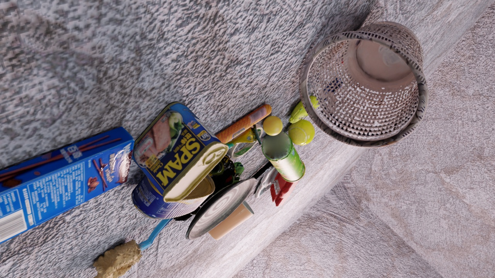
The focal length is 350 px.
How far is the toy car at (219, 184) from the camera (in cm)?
67.4
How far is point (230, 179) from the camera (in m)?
0.722
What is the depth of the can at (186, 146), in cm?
45.4
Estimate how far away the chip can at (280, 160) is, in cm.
88.0
